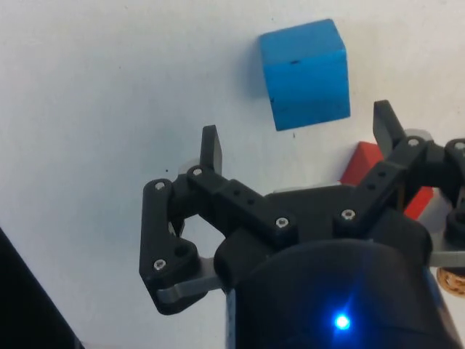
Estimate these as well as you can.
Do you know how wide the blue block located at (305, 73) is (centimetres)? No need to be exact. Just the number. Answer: 5
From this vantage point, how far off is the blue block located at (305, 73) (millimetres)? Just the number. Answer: 271
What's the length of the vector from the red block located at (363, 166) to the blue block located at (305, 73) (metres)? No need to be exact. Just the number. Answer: 0.11
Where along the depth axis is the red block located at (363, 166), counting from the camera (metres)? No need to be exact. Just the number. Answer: 0.35
